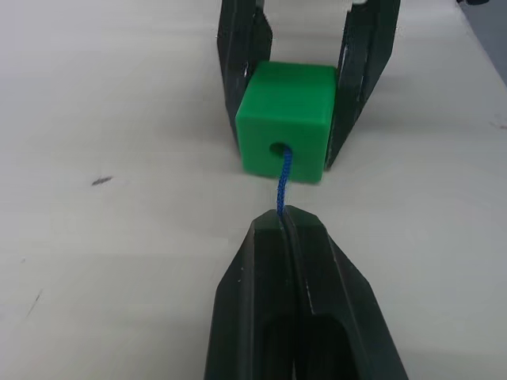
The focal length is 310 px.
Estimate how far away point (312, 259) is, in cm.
6.7
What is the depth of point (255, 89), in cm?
10.9
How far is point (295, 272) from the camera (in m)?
0.066
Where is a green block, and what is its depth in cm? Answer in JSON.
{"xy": [287, 104], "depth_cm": 10.2}
